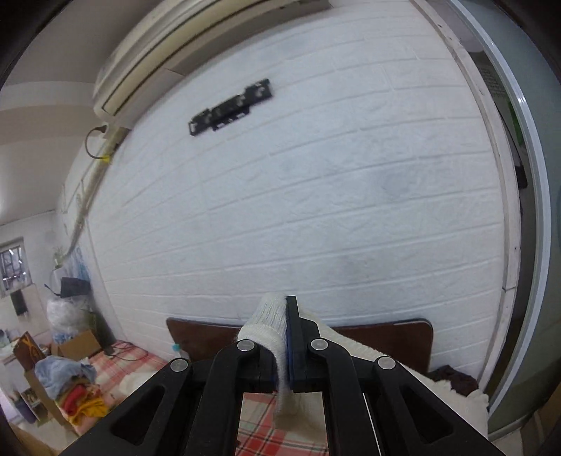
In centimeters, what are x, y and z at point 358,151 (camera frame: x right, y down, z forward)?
(15.2, -18.6, 37.6)

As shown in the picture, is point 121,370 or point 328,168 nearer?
point 328,168

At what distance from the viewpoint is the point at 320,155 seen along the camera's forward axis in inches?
15.94

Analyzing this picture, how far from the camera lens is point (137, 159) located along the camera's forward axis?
603 millimetres

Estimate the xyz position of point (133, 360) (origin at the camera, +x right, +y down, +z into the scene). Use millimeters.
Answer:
(-756, 583, 799)

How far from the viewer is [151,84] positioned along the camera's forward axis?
416 mm

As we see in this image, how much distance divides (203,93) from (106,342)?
152.4 centimetres

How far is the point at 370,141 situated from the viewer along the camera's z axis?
0.36 metres

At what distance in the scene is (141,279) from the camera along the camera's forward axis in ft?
2.44

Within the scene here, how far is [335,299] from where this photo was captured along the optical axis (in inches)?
18.43

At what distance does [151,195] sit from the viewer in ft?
1.99

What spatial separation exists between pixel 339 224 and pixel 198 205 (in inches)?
14.25

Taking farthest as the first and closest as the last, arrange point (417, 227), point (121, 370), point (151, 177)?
point (121, 370), point (151, 177), point (417, 227)

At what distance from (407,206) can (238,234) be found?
0.39 metres

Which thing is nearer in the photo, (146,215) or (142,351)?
(146,215)

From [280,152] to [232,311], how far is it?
0.43 meters

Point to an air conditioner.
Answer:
[182, 46]

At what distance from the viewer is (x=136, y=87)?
39.3cm

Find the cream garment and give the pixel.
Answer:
[272,312]
